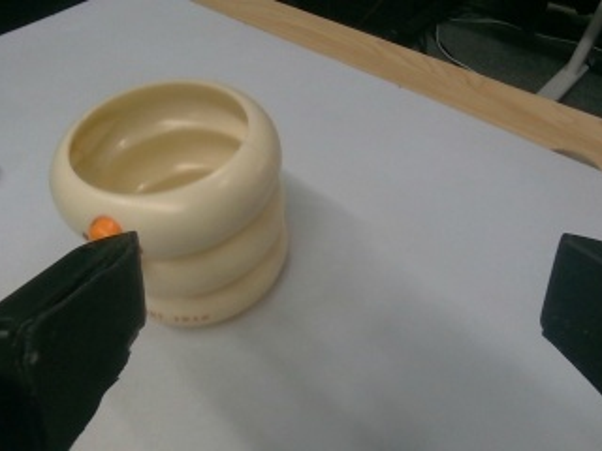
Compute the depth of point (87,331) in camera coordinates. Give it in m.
About 0.066 m

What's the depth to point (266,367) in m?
About 0.211 m

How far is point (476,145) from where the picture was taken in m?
About 0.313 m

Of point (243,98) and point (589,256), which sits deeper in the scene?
Point (243,98)

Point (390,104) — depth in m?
About 0.349 m

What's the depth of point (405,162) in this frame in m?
About 0.304 m

